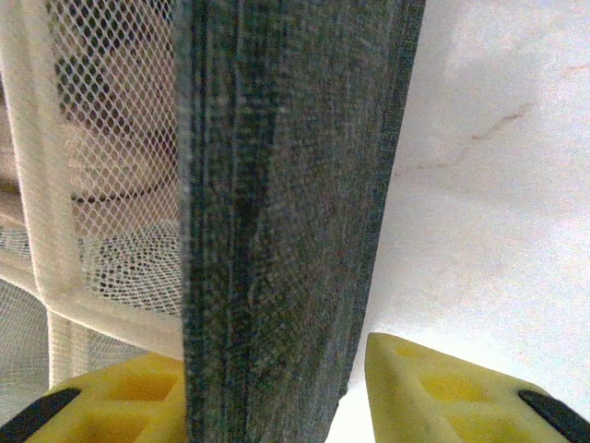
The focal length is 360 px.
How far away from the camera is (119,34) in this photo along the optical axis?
0.361ft

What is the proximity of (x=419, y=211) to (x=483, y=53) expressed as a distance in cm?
5.3

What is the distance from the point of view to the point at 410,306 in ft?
0.458

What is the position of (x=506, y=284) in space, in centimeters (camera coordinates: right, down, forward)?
(7.3, 2.2, 12.2)

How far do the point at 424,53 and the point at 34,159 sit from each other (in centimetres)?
11.2

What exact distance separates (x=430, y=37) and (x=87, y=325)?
12.6 cm

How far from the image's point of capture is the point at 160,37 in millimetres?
123

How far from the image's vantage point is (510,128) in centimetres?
10.9

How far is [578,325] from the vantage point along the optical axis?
0.117m

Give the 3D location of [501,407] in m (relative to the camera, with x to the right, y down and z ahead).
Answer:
(0.034, 0.030, 0.059)

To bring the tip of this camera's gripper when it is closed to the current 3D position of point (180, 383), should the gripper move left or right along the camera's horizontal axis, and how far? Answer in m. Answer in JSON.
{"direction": "left", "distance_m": 0.022}

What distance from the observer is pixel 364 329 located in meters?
0.152

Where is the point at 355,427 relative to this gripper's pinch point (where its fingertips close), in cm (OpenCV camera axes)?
(2.8, 6.3, 7.5)

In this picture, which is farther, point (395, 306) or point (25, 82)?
point (395, 306)

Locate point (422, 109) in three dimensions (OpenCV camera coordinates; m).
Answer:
(0.042, -0.037, 0.118)

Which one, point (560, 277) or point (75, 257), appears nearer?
point (75, 257)

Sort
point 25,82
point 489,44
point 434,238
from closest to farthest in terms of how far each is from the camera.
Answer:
point 25,82
point 489,44
point 434,238

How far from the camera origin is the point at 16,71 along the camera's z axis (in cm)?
7.7

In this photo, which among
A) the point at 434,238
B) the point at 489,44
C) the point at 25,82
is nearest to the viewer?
the point at 25,82

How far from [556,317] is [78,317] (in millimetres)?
143

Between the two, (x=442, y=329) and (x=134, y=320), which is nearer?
(x=134, y=320)

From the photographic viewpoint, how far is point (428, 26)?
0.362ft

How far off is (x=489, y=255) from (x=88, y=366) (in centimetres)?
13.0

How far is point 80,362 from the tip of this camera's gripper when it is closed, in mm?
61

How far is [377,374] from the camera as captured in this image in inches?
3.17

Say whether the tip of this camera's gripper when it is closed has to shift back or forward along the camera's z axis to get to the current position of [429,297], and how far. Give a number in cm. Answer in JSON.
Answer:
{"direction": "forward", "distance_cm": 4.2}

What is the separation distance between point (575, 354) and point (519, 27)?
105 millimetres
